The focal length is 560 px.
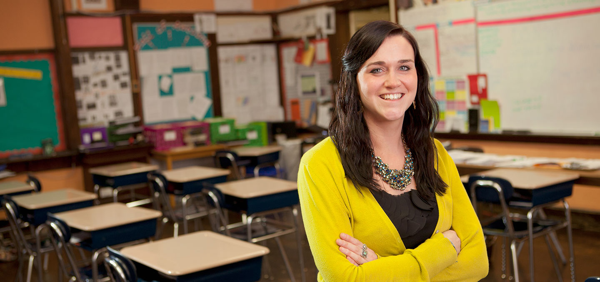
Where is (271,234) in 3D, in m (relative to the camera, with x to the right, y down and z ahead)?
(-0.21, 0.67, 4.00)

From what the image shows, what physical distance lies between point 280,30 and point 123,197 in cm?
324

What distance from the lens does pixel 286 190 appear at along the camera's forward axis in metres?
3.97

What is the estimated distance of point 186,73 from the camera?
7.45m

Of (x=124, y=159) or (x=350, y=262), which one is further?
(x=124, y=159)

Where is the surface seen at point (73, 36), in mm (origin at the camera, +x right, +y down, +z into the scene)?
(-2642, -1223, 6520)

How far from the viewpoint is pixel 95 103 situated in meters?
6.73

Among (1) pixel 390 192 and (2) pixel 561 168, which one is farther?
(2) pixel 561 168

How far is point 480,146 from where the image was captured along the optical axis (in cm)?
568

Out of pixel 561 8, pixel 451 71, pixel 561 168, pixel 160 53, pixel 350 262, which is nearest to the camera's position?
pixel 350 262

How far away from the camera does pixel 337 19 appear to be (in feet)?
23.0

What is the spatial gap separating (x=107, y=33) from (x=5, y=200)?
316 cm

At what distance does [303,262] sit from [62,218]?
183cm

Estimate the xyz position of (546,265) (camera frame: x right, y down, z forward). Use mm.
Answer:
(1795, 910, 4078)

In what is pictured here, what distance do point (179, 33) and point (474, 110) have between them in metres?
3.92

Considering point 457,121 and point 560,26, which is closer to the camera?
point 560,26

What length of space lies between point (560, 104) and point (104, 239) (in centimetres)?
395

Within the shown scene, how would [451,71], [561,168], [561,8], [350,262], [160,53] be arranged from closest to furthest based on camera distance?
1. [350,262]
2. [561,168]
3. [561,8]
4. [451,71]
5. [160,53]

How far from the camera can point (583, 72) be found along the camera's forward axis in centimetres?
478

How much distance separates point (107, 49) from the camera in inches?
266

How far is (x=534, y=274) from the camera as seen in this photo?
3941mm

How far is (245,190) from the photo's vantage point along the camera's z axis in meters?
4.01

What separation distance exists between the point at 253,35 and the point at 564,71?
4.35 meters
